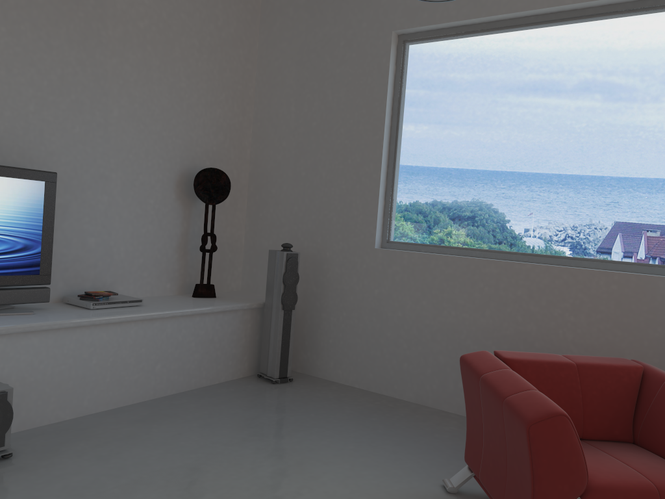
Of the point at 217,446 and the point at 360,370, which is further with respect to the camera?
the point at 360,370

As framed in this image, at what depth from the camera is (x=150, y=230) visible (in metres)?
4.77

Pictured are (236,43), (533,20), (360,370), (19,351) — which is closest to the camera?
(19,351)

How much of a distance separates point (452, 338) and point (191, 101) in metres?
2.98

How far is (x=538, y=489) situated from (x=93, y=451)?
2.34 m

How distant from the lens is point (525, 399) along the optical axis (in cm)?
248

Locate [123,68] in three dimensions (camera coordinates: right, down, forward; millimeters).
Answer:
(-1609, -1394, 4438)

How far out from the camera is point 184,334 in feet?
14.4

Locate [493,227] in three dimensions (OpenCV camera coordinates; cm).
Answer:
(123, -17, 438)

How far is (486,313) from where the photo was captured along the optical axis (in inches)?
168

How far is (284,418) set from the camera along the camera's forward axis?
3990 millimetres

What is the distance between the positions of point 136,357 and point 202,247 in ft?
4.02

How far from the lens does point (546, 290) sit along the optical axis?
4030mm

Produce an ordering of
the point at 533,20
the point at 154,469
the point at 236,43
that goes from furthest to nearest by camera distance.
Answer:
the point at 236,43, the point at 533,20, the point at 154,469

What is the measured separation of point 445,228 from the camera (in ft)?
15.1

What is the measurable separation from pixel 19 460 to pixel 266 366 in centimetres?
219

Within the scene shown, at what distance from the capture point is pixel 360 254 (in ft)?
16.1

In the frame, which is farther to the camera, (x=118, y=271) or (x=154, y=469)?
(x=118, y=271)

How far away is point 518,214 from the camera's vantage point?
4.27 m

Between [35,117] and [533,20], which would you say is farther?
[533,20]

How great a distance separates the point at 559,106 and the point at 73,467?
3837 millimetres

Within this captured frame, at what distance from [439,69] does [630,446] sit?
3.07 meters

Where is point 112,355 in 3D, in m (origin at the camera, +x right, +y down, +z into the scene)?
(-1.48, 0.72, 3.88)
